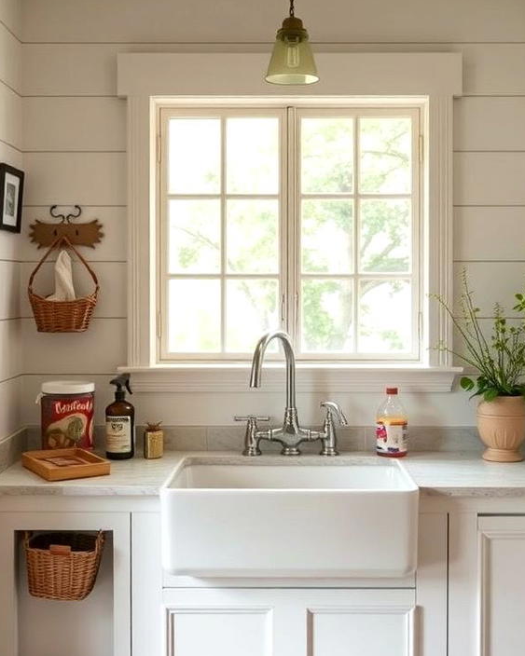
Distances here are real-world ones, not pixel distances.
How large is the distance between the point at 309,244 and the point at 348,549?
3.81 ft

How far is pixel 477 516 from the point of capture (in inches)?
102

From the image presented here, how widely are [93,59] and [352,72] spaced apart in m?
0.89

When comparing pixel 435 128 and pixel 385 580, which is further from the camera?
pixel 435 128

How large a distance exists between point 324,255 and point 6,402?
3.92 feet

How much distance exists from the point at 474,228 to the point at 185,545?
1.47 m

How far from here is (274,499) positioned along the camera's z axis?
2.50m

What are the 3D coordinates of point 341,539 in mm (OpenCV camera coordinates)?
(221, 589, 2502)

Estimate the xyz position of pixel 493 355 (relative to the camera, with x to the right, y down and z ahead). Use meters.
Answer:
(0.81, 0.10, 3.15)

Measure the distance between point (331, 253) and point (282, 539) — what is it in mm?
1124

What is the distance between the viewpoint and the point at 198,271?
3247 millimetres

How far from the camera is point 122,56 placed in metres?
3.11

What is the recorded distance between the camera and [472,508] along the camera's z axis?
260cm

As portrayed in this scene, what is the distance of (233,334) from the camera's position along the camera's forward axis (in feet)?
10.6

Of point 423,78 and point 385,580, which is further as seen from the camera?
point 423,78

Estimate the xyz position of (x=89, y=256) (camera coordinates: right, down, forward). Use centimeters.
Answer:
(-60, -25, 317)

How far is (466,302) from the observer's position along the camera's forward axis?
123 inches

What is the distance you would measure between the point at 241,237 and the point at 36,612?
1422mm

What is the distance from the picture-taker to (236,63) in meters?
3.10

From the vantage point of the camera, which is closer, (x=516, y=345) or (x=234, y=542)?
(x=234, y=542)

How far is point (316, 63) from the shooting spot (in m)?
3.11
